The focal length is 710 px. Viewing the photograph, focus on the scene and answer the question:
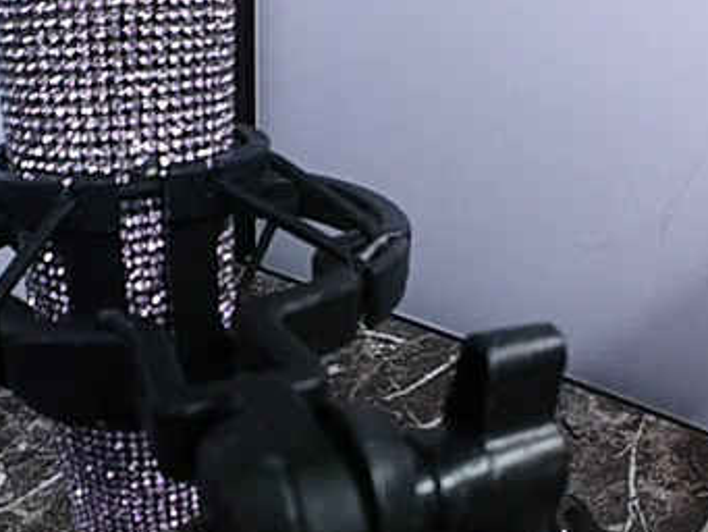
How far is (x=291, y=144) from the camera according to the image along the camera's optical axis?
77.3 centimetres

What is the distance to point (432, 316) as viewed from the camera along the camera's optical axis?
2.478ft

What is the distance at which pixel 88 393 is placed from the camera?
8.5cm

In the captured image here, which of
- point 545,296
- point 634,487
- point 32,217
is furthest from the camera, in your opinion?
point 545,296

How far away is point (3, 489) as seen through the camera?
1.439 feet

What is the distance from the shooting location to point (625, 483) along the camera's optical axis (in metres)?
0.490

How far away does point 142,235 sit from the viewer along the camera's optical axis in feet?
0.334

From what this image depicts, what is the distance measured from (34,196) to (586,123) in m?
0.570

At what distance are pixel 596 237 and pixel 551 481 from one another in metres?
0.600

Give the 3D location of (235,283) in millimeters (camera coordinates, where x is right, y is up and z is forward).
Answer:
(-20, -3, 119)

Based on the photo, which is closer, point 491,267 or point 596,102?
point 596,102

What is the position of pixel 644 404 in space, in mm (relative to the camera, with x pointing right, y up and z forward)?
(286, -127, 650)

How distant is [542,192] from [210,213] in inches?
22.45

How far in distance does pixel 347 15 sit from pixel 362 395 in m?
0.369

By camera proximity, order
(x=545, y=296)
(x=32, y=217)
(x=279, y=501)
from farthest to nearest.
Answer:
(x=545, y=296) > (x=32, y=217) > (x=279, y=501)

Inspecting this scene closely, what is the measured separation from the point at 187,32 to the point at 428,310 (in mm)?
670

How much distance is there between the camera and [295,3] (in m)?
0.704

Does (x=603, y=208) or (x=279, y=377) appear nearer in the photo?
(x=279, y=377)

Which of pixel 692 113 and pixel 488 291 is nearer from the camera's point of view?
pixel 692 113

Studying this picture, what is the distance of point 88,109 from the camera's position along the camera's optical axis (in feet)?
0.308

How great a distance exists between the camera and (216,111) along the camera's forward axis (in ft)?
0.349

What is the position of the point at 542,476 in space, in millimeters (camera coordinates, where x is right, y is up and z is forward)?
(18, -19, 63)
